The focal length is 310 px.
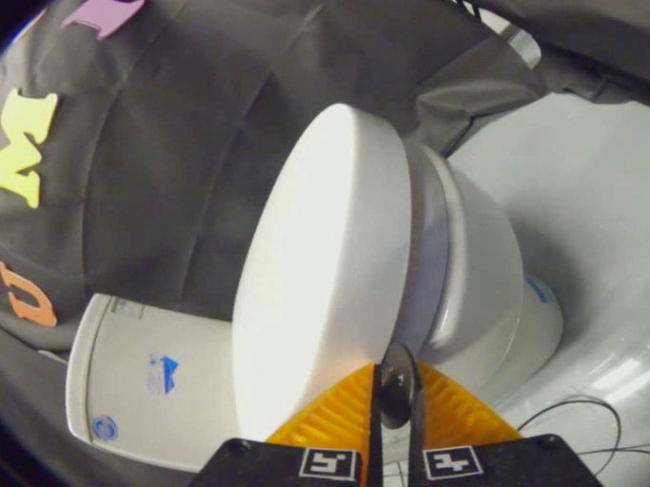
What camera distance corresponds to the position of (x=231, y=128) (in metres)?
0.799

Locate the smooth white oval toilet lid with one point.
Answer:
(326, 268)

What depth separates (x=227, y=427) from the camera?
37.2cm

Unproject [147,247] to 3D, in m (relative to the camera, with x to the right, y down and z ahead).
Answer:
(-0.615, 0.015, 0.917)

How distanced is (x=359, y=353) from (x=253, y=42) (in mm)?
876

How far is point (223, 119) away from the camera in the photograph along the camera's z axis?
773 millimetres

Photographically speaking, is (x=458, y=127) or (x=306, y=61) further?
(x=458, y=127)

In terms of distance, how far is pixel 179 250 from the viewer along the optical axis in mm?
972

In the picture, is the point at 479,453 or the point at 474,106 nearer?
the point at 479,453

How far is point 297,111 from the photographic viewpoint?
2.650 feet

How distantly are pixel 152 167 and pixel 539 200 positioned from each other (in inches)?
40.60

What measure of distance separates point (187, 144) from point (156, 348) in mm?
628

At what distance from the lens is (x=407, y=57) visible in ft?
2.268

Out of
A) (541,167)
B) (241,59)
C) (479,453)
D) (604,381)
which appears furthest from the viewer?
(241,59)

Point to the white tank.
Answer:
(150, 378)

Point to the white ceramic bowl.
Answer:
[479,278]

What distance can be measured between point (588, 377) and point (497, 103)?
0.898 m

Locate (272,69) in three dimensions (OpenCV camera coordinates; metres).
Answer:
(-0.179, -0.544, 0.714)

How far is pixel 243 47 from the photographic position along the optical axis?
644mm

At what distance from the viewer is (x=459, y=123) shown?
32.92 inches
